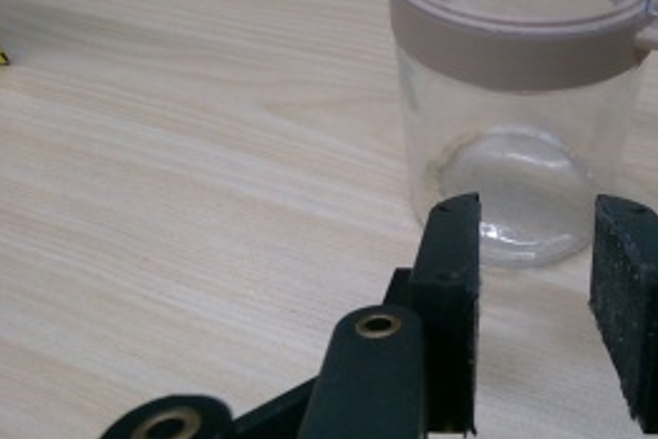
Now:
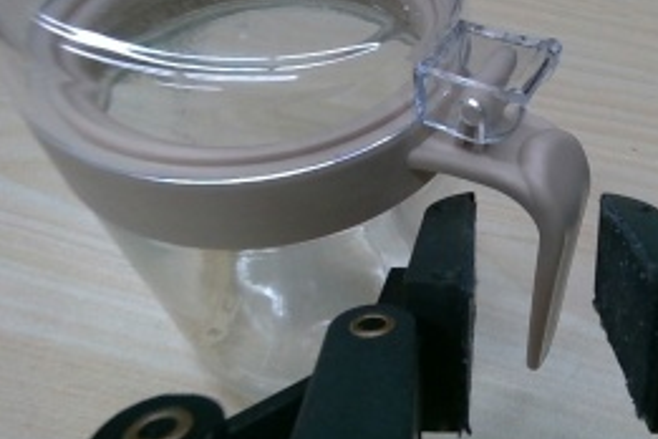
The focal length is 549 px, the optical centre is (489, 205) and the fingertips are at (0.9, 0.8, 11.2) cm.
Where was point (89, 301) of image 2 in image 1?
[351, 195]
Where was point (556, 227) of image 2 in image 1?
out of view
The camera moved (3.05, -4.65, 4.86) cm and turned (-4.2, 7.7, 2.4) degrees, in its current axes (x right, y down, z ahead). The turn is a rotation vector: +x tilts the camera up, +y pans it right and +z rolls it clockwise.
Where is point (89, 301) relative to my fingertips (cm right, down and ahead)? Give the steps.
Match in image 1: (351, 195)
Lens distortion: small
Corrected for the turn = (351, 195) rotated by (4.2, -7.7, -2.4) degrees = (267, 161)
Disparity in x = 267 − 89 = 178 px
Pixels from centre = 267 − 489 = -222 px
Depth = (focal length × move right − pixels from centre × move ahead) / disparity = (549 × 3.05 − (-222) × 4.86) / 178 = (1674.45 − (-1078.92)) / 178 = 2753.37 / 178 = 15.5 cm
Right of the camera ≈ -11.5 cm
Down from the camera ≈ 2.7 cm
From the fingertips = (right, down, depth) − fingertips = (-11.5, 2.7, 15.5) − (0.9, 0.8, 11.2) = (-12.4, 1.9, 4.3) cm
Between the fingers? no
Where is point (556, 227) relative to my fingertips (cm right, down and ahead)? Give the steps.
Match in image 1: out of view, so can't triangulate
Depth by eye ≈ 9.3 cm
Right of the camera = (x − centre x) × depth / focal length = (556 − 489) × 9.3 / 549 = 1.1 cm
Down from the camera = (y − centre y) × depth / focal length = (227 − 205) × 9.3 / 549 = 0.4 cm
From the fingertips = (right, down, depth) − fingertips = (1.1, 0.4, 9.3) − (0.9, 0.8, 11.2) = (0.2, -0.4, -1.9) cm
Between the fingers? maybe
